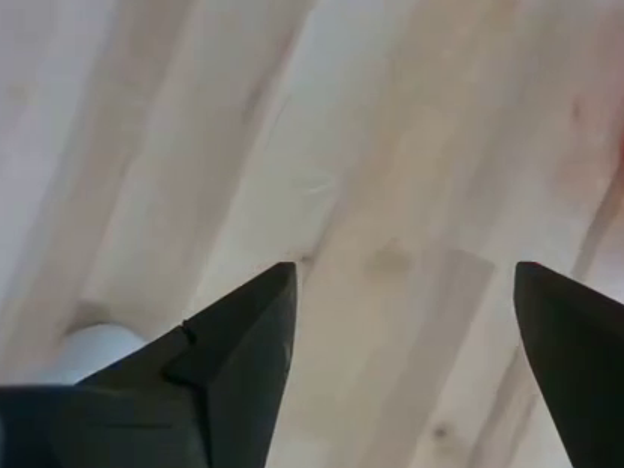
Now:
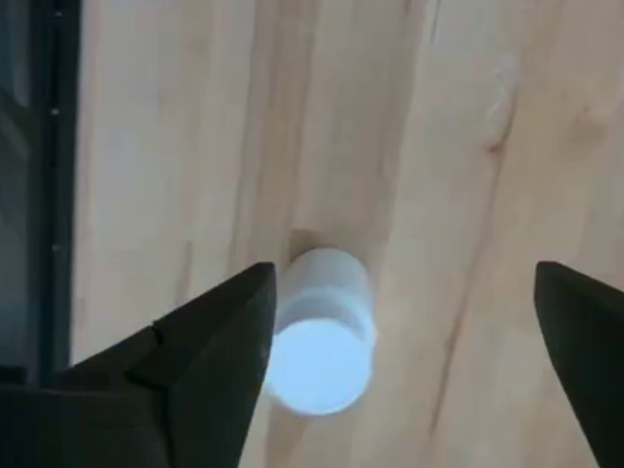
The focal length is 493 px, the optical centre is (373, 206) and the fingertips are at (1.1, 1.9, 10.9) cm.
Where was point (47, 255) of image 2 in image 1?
out of view
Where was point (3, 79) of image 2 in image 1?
out of view
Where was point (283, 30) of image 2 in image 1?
[116, 102]
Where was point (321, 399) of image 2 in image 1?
out of view
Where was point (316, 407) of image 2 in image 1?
out of view
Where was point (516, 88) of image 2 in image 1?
[335, 207]
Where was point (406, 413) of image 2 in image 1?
out of view
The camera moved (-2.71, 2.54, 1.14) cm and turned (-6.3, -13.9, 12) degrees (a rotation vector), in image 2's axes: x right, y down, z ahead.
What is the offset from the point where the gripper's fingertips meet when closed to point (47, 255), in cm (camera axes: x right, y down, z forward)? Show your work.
Match in image 1: out of view, so can't triangulate
Depth ≈ 22.3 cm
Right of the camera ≈ -14.9 cm
Down from the camera ≈ 2.2 cm
From the fingertips = (right, down, depth) − fingertips = (-14.9, 2.2, 22.3) − (1.1, 1.9, 10.9) = (-16.0, 0.3, 11.4) cm
Between the fingers? no
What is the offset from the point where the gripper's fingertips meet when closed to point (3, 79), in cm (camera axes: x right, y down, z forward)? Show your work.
Match in image 1: out of view, so can't triangulate
Depth ≈ 20.7 cm
Right of the camera ≈ -15.8 cm
Down from the camera ≈ -5.4 cm
From the fingertips = (right, down, depth) − fingertips = (-15.8, -5.4, 20.7) − (1.1, 1.9, 10.9) = (-16.9, -7.3, 9.8) cm
Between the fingers? no
